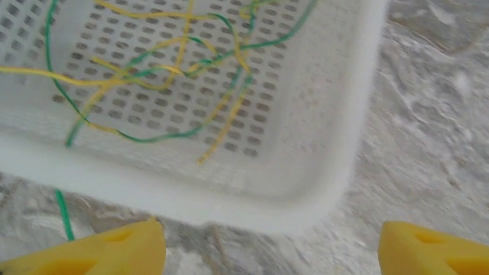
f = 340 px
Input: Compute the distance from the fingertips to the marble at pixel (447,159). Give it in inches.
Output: 9.5 inches in a straight line.
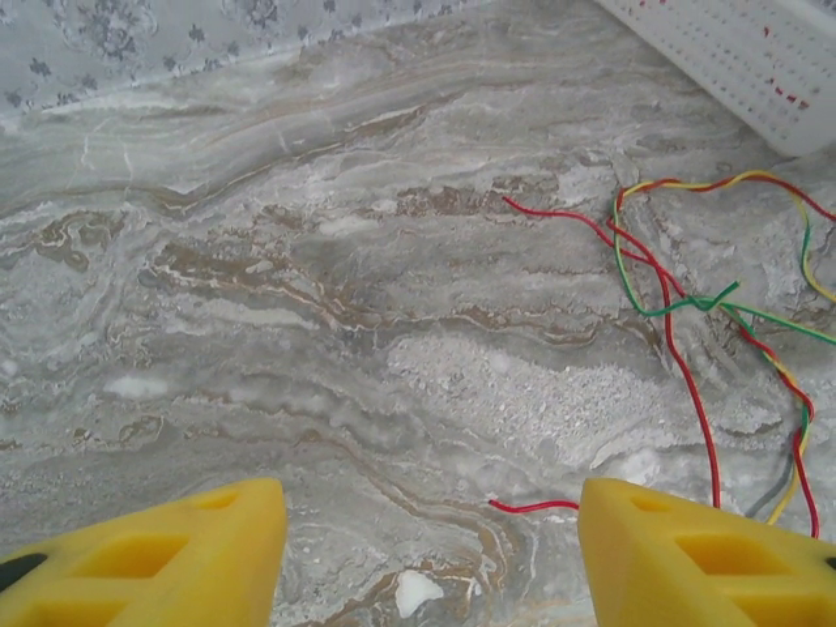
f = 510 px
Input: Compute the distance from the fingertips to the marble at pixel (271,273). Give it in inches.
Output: 9.9 inches in a straight line.
